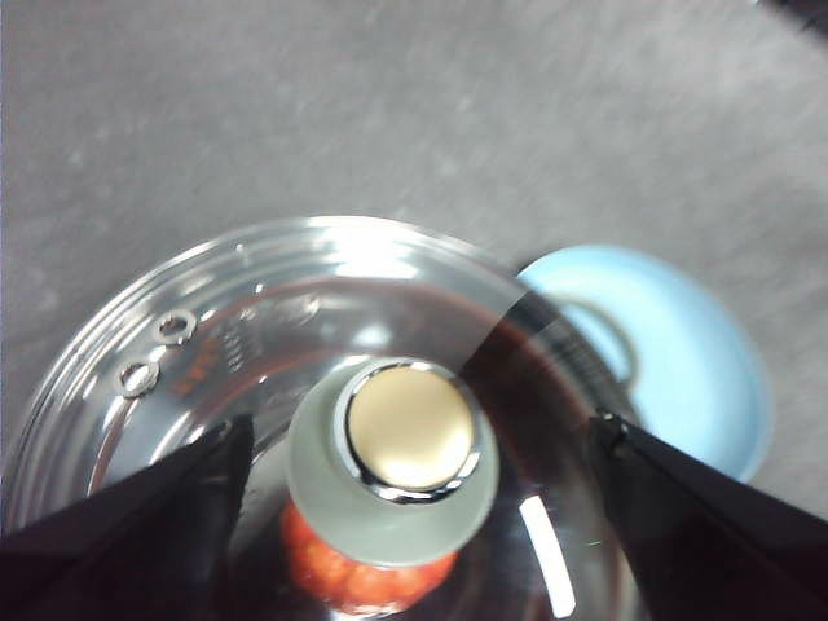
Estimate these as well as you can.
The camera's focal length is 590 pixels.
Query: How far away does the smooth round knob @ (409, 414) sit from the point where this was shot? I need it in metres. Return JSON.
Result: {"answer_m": 0.181}
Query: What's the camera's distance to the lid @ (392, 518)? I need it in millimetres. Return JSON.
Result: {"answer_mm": 187}
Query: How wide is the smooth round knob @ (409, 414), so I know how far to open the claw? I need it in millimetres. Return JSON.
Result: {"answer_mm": 39}
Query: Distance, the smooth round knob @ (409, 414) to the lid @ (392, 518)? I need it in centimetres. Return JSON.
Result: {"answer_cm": 3.5}
